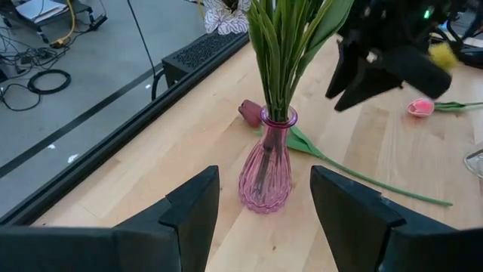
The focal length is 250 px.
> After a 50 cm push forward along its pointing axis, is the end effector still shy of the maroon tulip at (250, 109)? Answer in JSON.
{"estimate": false}
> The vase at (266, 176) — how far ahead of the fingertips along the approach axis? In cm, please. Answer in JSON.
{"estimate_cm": 15.5}
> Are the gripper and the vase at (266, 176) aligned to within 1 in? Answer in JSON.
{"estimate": false}
